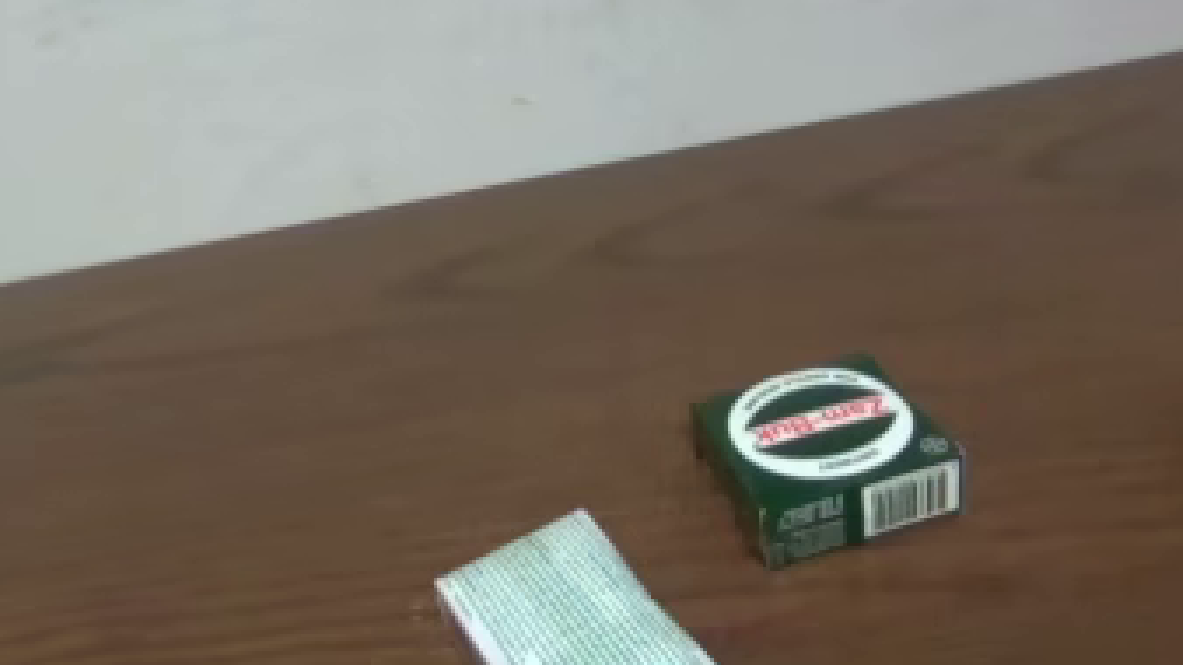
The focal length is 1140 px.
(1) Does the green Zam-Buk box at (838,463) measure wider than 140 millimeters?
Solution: nope
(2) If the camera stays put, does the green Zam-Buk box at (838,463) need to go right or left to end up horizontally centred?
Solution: left
